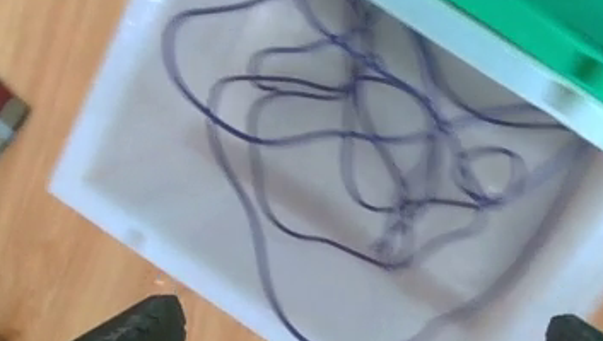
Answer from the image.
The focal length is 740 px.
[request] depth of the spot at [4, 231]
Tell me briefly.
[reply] Along the camera's viewing axis, the spot at [4, 231] is 0.363 metres out.
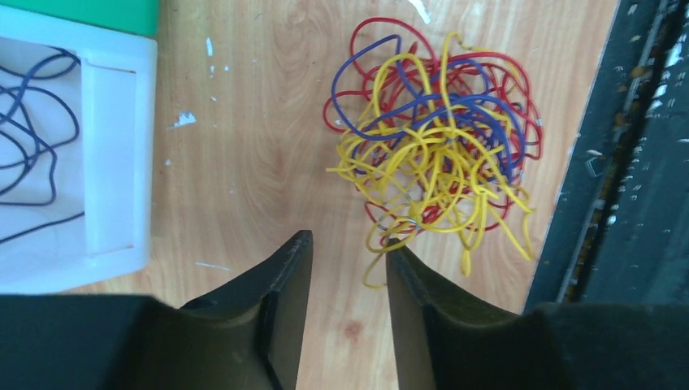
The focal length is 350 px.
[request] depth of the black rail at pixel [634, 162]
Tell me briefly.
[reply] Along the camera's viewing axis, the black rail at pixel [634, 162] is 0.210 metres out.
